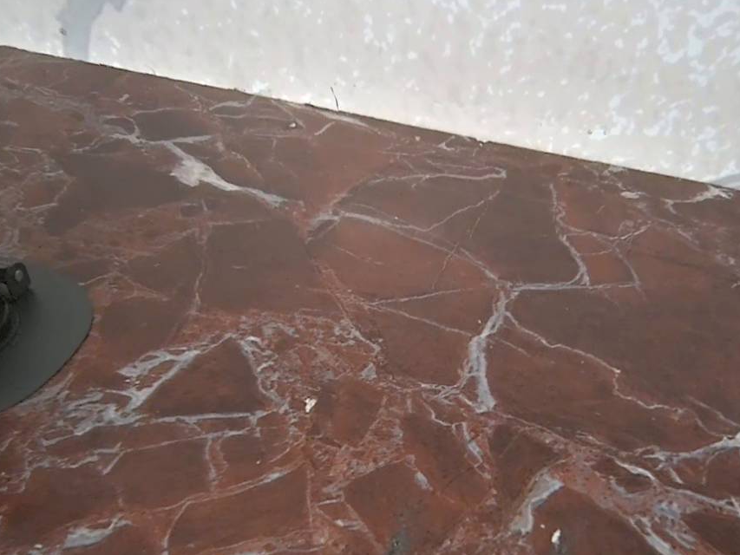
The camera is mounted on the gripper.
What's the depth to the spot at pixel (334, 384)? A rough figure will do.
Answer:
234 mm
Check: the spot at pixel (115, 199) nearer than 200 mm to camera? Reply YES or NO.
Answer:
NO
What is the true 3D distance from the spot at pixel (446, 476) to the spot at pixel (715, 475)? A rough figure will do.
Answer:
111 mm
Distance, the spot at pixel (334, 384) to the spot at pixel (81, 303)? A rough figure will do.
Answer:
111 mm
